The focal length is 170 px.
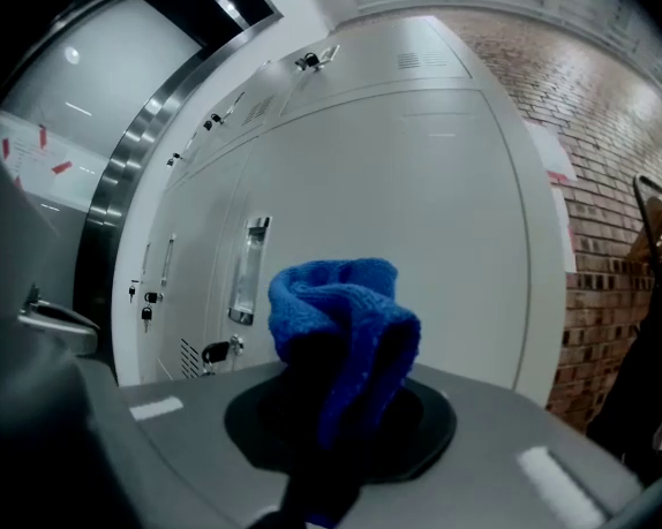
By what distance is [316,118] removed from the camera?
6.81 inches

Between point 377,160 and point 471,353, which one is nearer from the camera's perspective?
point 471,353

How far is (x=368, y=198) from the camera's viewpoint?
0.401ft

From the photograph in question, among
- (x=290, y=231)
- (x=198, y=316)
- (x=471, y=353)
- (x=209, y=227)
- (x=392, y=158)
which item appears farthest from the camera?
(x=209, y=227)

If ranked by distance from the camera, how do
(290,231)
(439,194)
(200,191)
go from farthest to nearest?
(200,191) → (290,231) → (439,194)

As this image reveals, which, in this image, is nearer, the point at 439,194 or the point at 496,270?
the point at 496,270

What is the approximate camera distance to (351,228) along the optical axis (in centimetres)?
12.4

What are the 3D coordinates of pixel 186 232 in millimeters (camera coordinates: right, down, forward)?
(-261, -57, 266)

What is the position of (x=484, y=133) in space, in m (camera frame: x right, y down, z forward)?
(0.121, -0.107, 0.088)

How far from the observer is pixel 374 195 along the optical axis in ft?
0.40

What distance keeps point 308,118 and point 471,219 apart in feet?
0.70

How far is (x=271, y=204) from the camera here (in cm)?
16.8

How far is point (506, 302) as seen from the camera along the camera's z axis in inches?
2.78

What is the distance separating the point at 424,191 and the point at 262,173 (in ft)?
0.59

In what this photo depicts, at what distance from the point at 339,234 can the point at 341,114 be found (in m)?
0.15

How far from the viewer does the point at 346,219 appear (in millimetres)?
127

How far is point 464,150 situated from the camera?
0.10 meters

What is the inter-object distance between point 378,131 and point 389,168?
0.05 metres

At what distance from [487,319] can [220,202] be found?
1.020ft

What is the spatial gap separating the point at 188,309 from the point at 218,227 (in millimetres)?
127

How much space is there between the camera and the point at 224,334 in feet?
0.55

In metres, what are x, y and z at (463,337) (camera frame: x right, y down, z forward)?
(0.075, 0.042, 0.079)

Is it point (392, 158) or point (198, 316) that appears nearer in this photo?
point (392, 158)
